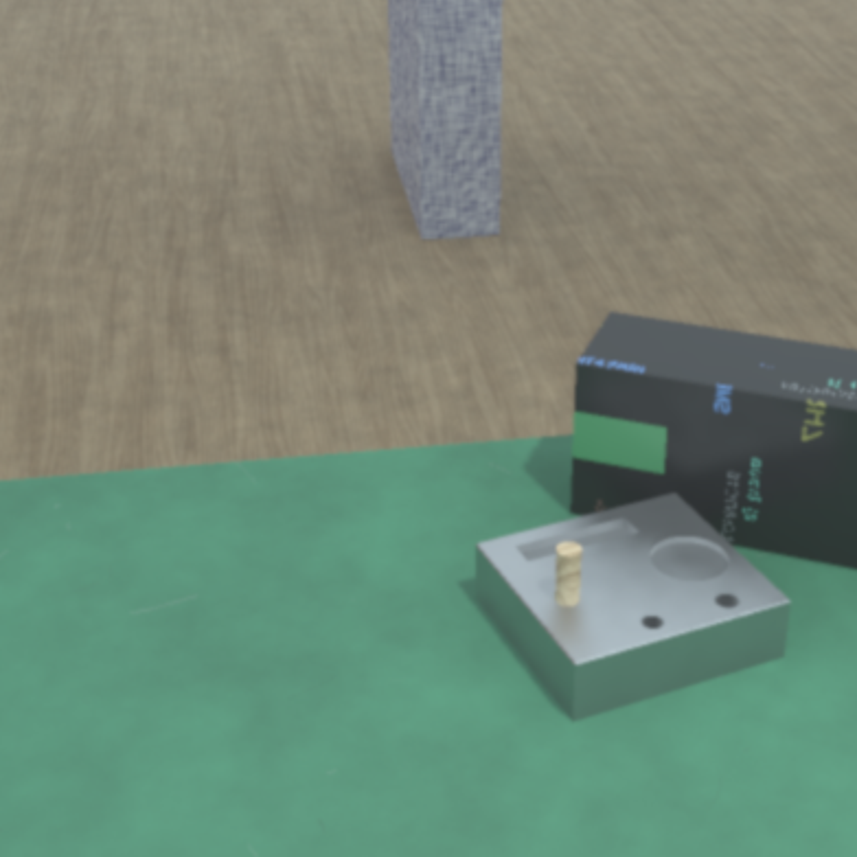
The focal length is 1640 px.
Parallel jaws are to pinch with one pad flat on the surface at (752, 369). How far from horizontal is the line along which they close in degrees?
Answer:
About 90 degrees
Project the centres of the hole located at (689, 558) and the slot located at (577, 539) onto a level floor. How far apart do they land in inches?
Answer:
About 2.0 inches
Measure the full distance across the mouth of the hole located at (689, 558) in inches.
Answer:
About 1.4 inches
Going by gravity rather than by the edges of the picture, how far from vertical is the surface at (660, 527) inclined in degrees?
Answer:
About 89 degrees
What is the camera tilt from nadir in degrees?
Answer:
About 60 degrees
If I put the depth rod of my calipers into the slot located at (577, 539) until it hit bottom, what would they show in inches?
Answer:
About 0.2 inches
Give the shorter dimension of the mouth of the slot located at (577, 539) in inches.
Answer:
About 0.5 inches
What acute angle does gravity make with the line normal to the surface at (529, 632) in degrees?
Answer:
About 90 degrees
